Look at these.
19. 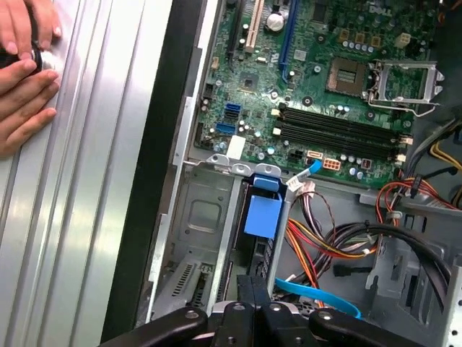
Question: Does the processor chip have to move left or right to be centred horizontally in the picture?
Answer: Left.

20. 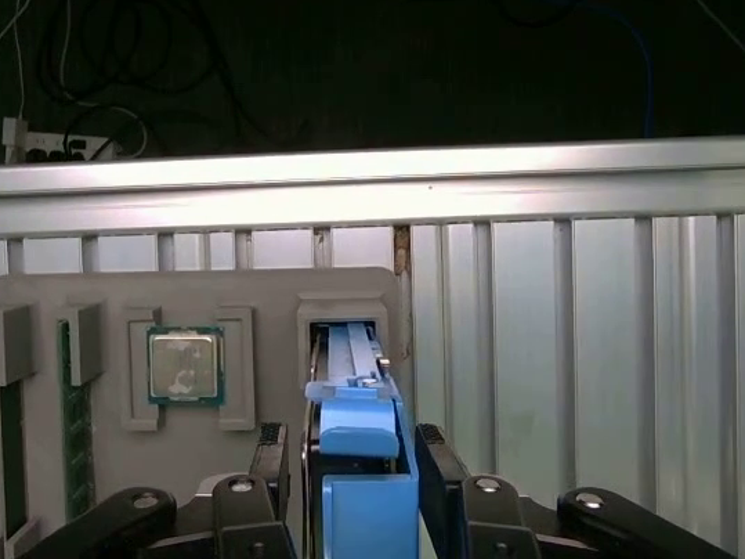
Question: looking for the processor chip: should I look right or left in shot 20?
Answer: Left.

